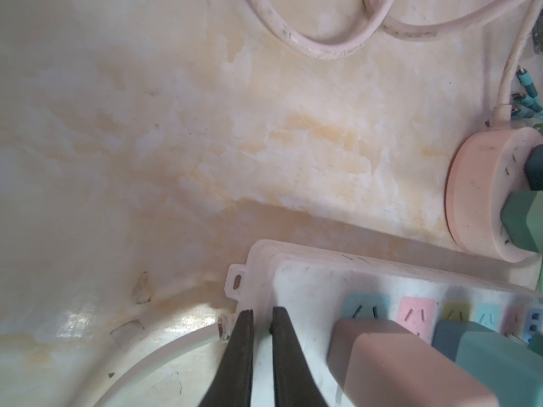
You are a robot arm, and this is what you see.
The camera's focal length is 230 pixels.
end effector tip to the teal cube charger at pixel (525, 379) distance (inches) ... 5.2
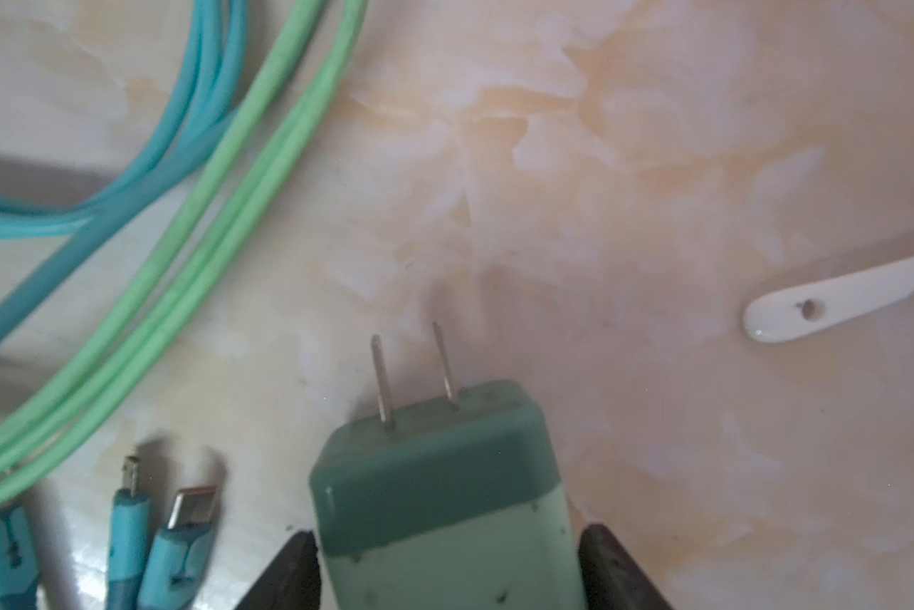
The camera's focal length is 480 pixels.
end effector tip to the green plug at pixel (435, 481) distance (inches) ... 1.0
